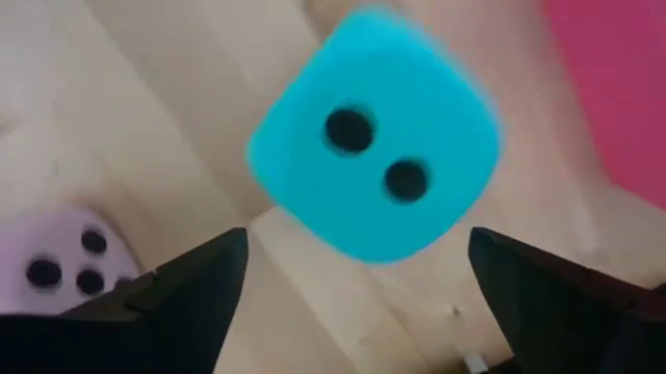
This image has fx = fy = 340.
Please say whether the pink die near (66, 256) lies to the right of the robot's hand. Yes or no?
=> no
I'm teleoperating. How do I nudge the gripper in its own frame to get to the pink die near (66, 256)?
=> left 13.1 cm, down 2.8 cm, forward 3.6 cm
